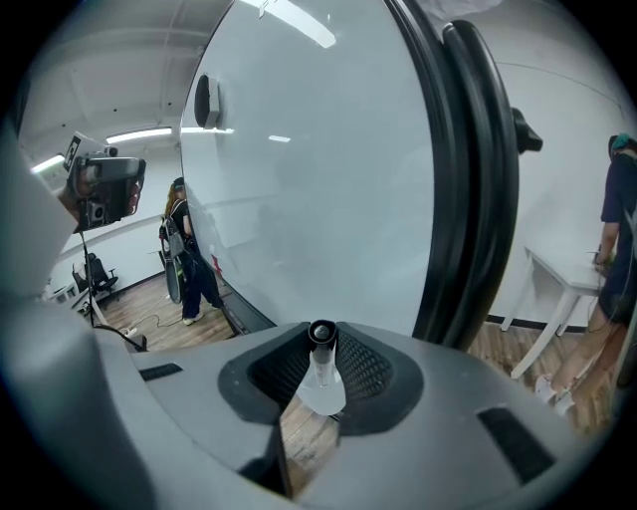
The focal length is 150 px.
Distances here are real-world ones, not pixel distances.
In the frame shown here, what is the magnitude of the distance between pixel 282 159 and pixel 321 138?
5.0 centimetres

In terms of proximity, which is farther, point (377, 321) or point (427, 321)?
point (377, 321)

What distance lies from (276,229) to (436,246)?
0.15 metres

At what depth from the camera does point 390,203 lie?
0.08 meters

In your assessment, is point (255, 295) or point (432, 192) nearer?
point (432, 192)

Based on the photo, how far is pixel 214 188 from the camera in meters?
0.28

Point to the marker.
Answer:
(320, 334)

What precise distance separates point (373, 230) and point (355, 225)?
0.044ft

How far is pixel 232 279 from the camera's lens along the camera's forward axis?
1.317 ft

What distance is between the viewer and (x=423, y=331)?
0.09 m

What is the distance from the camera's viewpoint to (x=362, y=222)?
0.10 m

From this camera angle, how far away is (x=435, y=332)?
8.4cm

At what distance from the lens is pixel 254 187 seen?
6.77 inches

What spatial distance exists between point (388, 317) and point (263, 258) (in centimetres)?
18.1

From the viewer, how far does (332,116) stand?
8.4 cm

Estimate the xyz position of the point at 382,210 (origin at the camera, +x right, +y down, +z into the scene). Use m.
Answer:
(0.038, -0.025, 0.088)

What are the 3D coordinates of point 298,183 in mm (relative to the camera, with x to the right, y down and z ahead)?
(-20, -60, 125)

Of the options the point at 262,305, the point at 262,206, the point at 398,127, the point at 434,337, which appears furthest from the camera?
the point at 262,305
